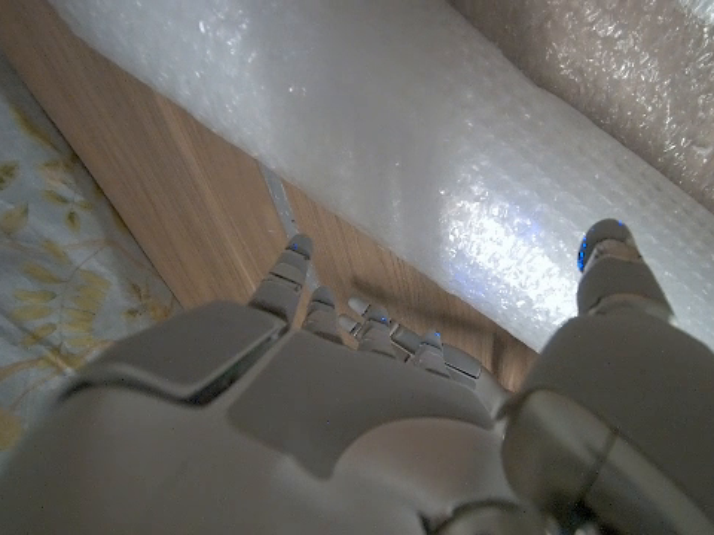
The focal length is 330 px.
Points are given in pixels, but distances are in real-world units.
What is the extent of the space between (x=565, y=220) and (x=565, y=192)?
0.013 m

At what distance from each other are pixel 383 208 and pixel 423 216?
2.2 cm

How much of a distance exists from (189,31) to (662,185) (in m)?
0.256

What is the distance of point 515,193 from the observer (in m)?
0.155

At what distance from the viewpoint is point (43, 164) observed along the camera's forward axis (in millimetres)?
414

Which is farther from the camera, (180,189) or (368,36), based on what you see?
(180,189)

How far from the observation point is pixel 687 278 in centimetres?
15.3

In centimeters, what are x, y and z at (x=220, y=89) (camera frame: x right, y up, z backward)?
(-6.4, 7.9, -17.5)

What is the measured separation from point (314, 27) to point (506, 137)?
9.8cm

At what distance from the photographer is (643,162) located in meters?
0.174

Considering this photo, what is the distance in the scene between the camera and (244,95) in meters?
0.172

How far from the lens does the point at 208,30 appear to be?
162mm

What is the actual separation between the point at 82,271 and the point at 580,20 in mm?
530

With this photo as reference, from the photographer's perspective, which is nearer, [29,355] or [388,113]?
[388,113]

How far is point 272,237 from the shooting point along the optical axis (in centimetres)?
40.4

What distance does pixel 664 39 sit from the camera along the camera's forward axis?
169 millimetres

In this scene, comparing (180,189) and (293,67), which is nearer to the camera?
(293,67)

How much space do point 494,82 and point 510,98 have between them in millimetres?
11

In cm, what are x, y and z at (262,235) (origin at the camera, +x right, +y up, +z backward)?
(-10.6, 3.4, -40.9)

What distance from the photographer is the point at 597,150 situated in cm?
16.0

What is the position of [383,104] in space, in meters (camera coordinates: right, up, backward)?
(0.013, 0.070, -0.157)
